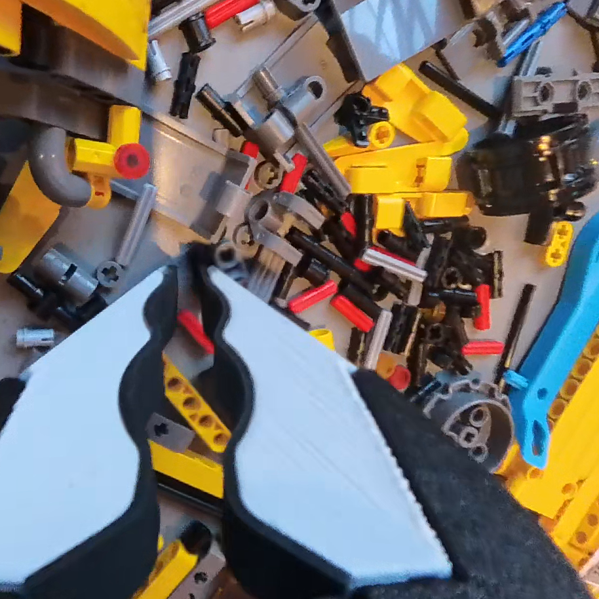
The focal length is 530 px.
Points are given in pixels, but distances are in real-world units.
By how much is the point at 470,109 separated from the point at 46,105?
0.437ft

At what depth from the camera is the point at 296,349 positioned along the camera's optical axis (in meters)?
0.105

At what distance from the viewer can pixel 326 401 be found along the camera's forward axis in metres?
0.093

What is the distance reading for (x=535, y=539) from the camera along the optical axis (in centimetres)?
7.5

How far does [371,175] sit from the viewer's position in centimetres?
16.5

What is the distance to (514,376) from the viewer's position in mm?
203

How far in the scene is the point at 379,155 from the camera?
6.68 inches

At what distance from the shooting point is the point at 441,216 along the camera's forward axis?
0.585 feet

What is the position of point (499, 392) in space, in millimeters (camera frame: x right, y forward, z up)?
(66, 200, -33)

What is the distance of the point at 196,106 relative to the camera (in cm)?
14.6

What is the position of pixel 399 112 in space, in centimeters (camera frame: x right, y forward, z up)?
(2.7, 17.0, 5.6)

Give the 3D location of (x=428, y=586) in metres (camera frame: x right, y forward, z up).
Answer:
(0.014, 0.066, -0.034)

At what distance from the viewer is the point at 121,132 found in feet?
0.380
